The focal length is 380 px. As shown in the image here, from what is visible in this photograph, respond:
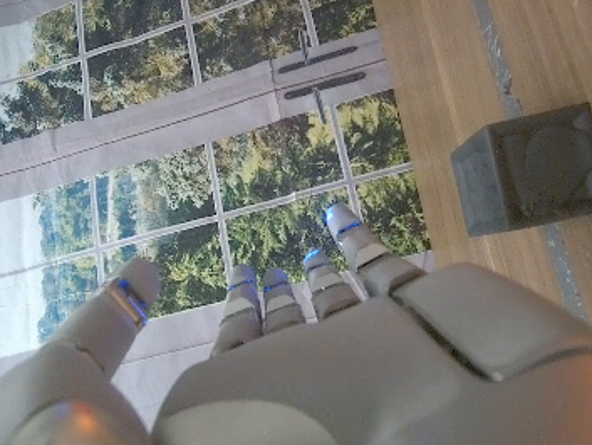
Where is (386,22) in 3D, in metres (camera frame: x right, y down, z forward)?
(0.128, -0.263, 0.562)

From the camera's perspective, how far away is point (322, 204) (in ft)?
1.838

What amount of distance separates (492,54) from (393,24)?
0.268 metres

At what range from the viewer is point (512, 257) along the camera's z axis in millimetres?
322

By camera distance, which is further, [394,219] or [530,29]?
[394,219]

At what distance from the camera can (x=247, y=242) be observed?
1.820 feet

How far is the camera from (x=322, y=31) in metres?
0.627

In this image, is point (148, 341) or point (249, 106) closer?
point (148, 341)

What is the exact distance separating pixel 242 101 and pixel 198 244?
0.735ft

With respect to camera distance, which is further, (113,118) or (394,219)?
(113,118)

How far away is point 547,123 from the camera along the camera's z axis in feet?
0.712

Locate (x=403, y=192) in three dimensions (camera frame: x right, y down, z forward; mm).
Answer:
(152, -39, 557)

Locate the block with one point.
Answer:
[532,172]

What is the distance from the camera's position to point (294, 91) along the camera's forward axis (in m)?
0.606

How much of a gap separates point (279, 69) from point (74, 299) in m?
0.464

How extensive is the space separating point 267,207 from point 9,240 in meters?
0.432

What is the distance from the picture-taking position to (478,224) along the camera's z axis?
24.4 centimetres

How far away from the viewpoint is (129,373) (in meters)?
0.518
